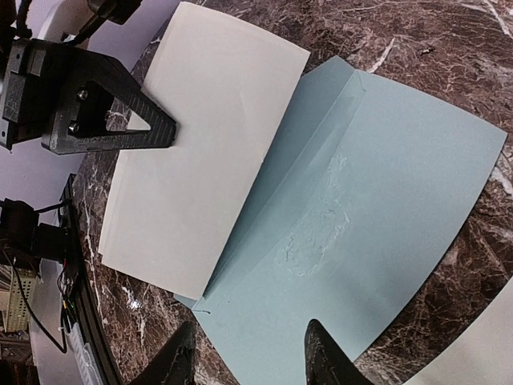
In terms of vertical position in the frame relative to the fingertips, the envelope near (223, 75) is further up.
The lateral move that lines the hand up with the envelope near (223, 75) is 0.016m to the left.
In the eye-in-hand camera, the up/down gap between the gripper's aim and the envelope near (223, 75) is 0.084m up.
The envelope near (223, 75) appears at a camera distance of 0.150m.
